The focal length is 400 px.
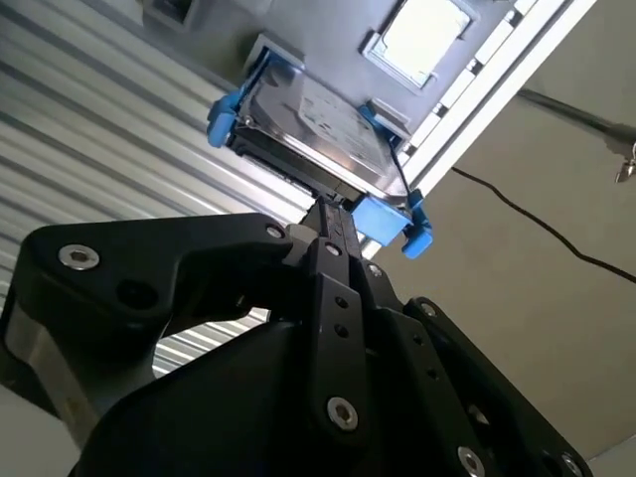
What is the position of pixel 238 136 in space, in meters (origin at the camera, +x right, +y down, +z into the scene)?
(-0.034, -0.043, 0.171)

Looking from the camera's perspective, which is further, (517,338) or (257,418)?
(517,338)

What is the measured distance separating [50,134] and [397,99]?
11.69 inches

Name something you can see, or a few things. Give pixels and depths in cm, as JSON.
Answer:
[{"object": "disk", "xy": [318, 123], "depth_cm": 22.1}]

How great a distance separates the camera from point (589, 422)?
6.774ft

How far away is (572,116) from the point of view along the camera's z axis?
0.570 metres

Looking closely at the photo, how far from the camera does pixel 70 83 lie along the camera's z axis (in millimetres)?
314

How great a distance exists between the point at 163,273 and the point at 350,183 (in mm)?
127

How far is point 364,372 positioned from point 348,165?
13.6cm

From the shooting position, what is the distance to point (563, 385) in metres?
1.874

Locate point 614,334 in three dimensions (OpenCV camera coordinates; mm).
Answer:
(1290, 423, 1683)

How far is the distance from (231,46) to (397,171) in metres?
0.168

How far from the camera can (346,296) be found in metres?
0.097

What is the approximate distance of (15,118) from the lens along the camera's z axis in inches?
13.03

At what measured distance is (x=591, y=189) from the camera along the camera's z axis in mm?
1261

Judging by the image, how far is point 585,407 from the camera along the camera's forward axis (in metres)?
1.984

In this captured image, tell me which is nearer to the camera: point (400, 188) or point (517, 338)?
point (400, 188)

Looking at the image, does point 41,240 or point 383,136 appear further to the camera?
point 383,136
